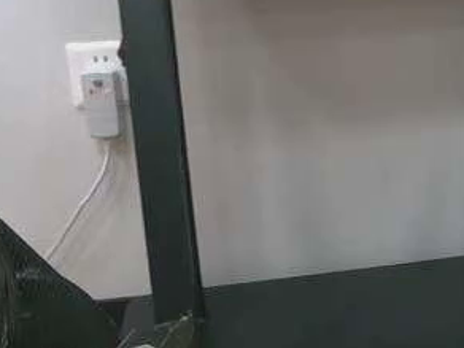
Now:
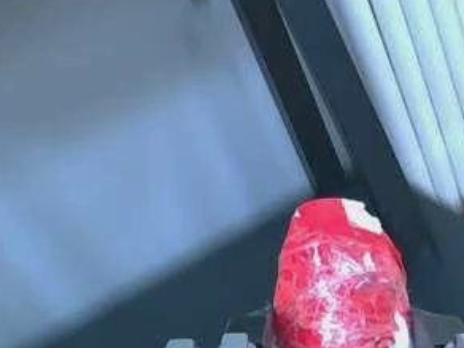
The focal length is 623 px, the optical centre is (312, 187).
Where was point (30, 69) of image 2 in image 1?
[354, 61]
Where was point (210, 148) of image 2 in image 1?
[458, 183]
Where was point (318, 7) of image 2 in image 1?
out of view
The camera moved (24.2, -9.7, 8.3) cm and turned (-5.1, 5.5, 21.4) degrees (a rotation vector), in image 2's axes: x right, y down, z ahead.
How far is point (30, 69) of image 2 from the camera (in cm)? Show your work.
In image 1: (354, 61)
Lens distortion: small
With the camera's turn undone = (354, 61) rotated by (5.1, -5.5, -21.4) degrees = (235, 7)
Parallax in x = 235 - 30 = 205 px
Pixels from centre = 235 - 312 = -77 px
Depth = (focal length * move right - pixels from centre * move ahead) / parallax = (623 * 24.2 - (-77) * 8.3) / 205 = (15076.6 - (-639.1)) / 205 = 15715.7 / 205 = 76.7 cm
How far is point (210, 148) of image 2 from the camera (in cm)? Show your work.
In image 1: (458, 183)
Lens distortion: small
With the camera's turn undone = (458, 183) rotated by (5.1, -5.5, -21.4) degrees = (377, 87)
Parallax in x = 377 - 210 = 167 px
Pixels from centre = 377 - 312 = 65 px
Depth = (focal length * move right - pixels from centre * move ahead) / parallax = (623 * 24.2 - 65 * 8.3) / 167 = (15076.6 - 539.5) / 167 = 14537.1 / 167 = 87.0 cm
